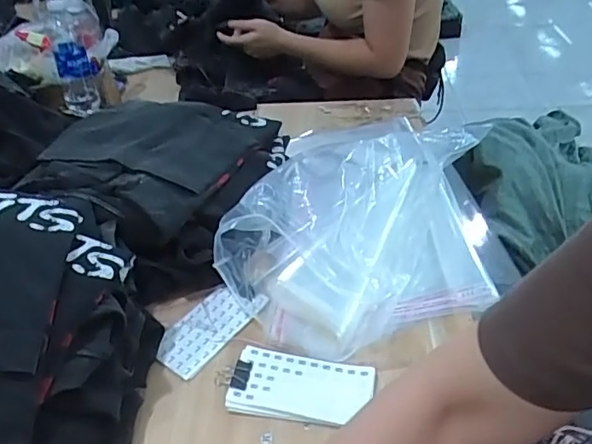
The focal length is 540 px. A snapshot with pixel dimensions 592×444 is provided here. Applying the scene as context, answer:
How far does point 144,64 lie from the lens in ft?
4.163

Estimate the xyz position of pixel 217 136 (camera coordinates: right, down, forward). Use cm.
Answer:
(-11.5, -12.5, 78.5)

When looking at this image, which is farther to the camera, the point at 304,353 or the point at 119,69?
the point at 119,69

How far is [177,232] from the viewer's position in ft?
2.075

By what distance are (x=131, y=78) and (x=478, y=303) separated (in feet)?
3.132

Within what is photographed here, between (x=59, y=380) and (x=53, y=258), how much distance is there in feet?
0.396

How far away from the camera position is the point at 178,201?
64.7 centimetres

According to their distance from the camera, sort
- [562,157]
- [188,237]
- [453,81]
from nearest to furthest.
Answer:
[188,237] < [562,157] < [453,81]

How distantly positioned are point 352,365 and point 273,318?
0.355 feet

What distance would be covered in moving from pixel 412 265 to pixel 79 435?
403 mm

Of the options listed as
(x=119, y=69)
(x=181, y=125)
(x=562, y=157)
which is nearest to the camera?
(x=181, y=125)

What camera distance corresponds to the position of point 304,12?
1297mm

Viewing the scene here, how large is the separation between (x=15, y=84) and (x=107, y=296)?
640mm

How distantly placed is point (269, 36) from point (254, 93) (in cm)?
11.3

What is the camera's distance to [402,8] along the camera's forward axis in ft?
3.126

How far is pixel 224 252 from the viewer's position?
62.6cm

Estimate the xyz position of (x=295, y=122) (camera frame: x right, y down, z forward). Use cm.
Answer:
(-0.1, -18.6, 100.9)

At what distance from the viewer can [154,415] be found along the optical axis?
0.533 metres

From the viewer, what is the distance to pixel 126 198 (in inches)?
25.42

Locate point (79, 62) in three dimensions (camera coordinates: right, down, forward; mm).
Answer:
(-394, -289, 980)

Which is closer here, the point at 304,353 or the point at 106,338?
the point at 106,338

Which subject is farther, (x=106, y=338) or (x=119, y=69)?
(x=119, y=69)

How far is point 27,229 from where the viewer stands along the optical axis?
1.744ft
